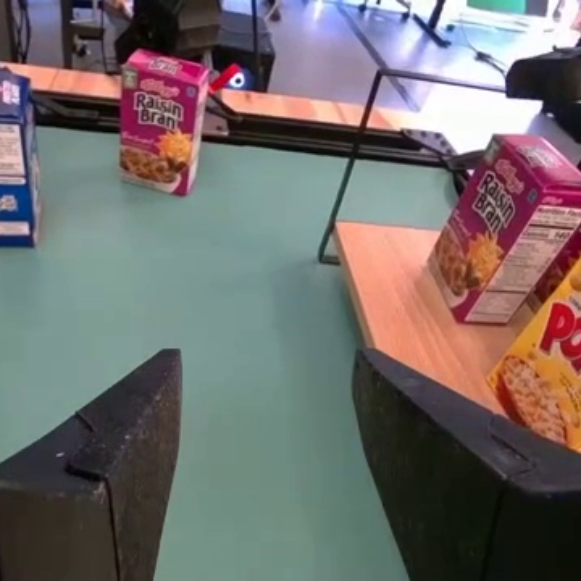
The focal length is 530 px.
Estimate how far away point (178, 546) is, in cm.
29.0
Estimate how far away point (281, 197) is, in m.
0.57
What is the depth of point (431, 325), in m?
0.39
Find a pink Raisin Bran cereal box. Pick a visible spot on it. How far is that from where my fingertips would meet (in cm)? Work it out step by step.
Where the fingertips would meet: pixel (284, 377), depth ≈ 10.9 cm
Pink Raisin Bran cereal box: pixel (530, 199), depth ≈ 32.7 cm
Ahead = object depth - fingertip depth = 32.7 - 10.9 = 21.8 cm
Right of the fingertips ≈ 17.6 cm
Down from the fingertips ≈ -7.4 cm
Distance = √(ahead² + right² + down²) = √(21.8² + 17.6² + (-7.4)²) = 29.0 cm
